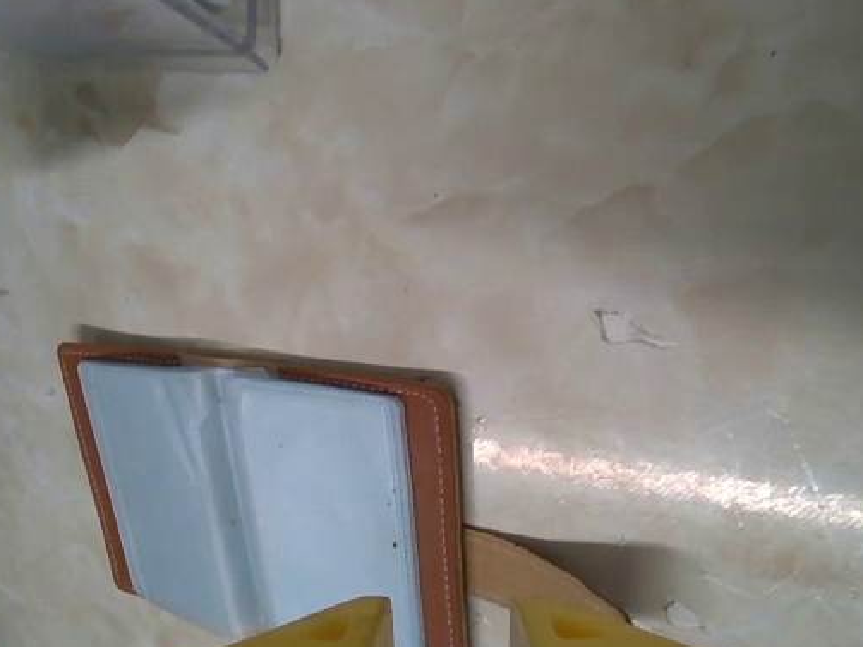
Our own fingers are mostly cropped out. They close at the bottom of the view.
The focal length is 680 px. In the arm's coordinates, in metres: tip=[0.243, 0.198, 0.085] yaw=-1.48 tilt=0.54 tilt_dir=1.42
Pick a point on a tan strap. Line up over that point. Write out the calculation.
Tan strap: at (506, 572)
Where the gripper would land: (615, 432)
Error right in the image ~ -0.025 m
Error up in the image ~ -0.046 m
Image right, in the arm's axes = (cos(yaw), sin(yaw)) = (cos(-1.48), sin(-1.48)) = (0.091, -0.996)
Image up, in the arm's axes = (-sin(yaw), cos(yaw)) = (0.996, 0.091)
Move = error right * image right + error up * image up = -0.025 * (0.091, -0.996) + (-0.046) * (0.996, 0.091) = (-0.048, 0.021) m
Target = tip + move = (0.243, 0.198) + (-0.048, 0.021) = (0.195, 0.219) m
Length of the move = sqrt((-0.048)**2 + 0.021**2) = 0.052 m
Lined up before the move (within 0.02 m)? 0.052 >= 0.02, so no
